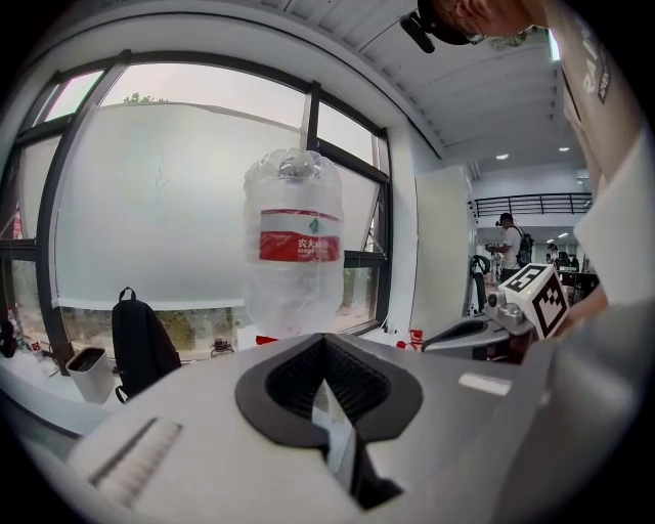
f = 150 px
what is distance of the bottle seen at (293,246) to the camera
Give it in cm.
About 28cm
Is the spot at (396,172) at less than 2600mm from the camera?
Yes
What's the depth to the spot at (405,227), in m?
About 1.34m
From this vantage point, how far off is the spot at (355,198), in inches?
About 53in
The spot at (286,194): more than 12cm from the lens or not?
Yes
